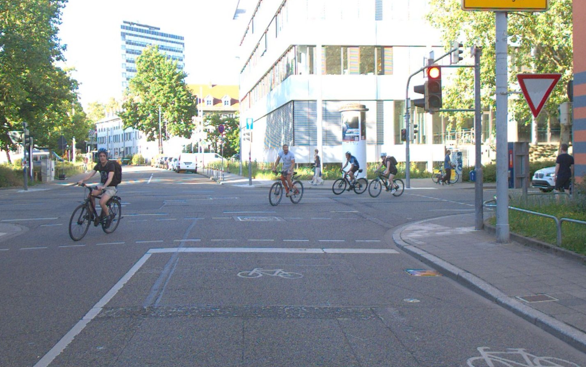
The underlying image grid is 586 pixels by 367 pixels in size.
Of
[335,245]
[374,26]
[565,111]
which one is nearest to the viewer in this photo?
[335,245]

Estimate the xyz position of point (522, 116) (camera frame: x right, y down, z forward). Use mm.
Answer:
(14097, -3903, 40981)

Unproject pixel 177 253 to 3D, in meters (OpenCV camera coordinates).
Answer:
(-1.89, 1.08, 10.80)

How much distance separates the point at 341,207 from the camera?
20029mm

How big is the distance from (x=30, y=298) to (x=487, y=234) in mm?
8265

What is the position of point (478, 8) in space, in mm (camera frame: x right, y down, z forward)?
(3134, -2820, 11175)

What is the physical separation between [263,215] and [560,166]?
8573 millimetres

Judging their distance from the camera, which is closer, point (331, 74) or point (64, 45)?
point (64, 45)

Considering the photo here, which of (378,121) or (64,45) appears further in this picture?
(378,121)

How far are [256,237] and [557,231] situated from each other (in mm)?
5455

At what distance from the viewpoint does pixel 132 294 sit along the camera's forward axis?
7581 mm

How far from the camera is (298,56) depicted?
51.6 metres

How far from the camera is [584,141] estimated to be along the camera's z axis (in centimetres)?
1716

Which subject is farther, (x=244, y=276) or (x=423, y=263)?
(x=423, y=263)

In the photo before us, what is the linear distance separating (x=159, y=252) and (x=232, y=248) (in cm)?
128

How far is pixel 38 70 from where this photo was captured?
3669cm

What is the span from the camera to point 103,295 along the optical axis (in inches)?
302

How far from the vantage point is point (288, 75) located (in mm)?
49122

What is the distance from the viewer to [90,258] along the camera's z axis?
1067cm

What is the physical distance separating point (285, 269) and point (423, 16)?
33.6m

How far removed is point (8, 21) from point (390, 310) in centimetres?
3089

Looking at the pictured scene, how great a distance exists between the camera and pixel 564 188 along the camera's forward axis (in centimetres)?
1545

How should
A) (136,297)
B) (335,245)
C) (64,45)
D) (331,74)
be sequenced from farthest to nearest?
(331,74) → (64,45) → (335,245) → (136,297)
